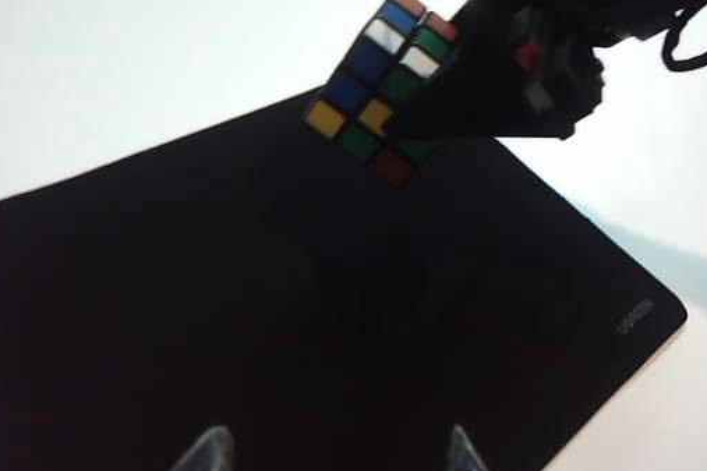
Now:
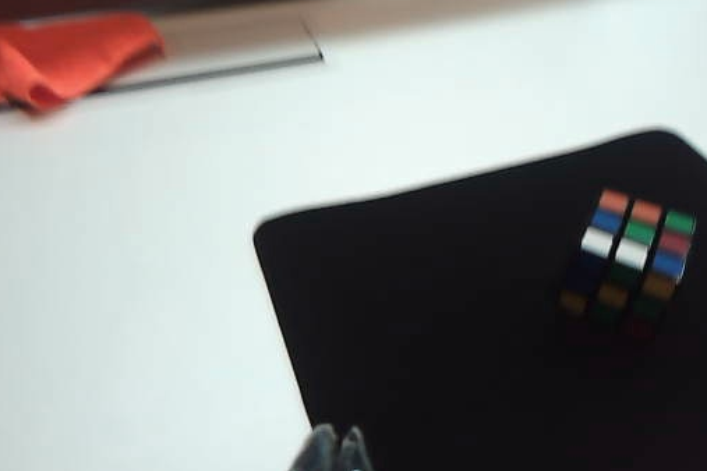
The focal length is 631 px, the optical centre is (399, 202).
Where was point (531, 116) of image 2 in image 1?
[252, 52]
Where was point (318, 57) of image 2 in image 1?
out of view
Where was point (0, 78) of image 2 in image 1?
out of view
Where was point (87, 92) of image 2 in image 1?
out of view
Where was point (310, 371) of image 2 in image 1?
out of view
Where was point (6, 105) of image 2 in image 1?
out of view
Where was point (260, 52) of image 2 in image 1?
out of view
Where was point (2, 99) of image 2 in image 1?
out of view
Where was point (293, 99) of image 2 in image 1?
out of view
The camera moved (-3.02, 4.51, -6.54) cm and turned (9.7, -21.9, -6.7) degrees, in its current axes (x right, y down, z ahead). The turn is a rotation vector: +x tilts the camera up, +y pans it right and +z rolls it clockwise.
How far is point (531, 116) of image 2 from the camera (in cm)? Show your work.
Match in image 1: (252, 52)
Lens distortion: small
Without the rotation = (252, 52) rotated by (-9.7, 21.9, 6.7) degrees = (509, 162)
Parallax in y = 162 - 116 = 46 px
Pixels from centre = 162 - 202 = -40 px
Depth = (focal length * move down - pixels from centre * move ahead) / parallax = (631 * 4.51 - (-40) * (-6.54)) / 46 = (2845.81 - 261.6) / 46 = 2584.21 / 46 = 56.2 cm
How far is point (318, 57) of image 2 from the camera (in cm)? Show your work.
Match in image 1: out of view, so can't triangulate
Estimated depth: about 62.0 cm
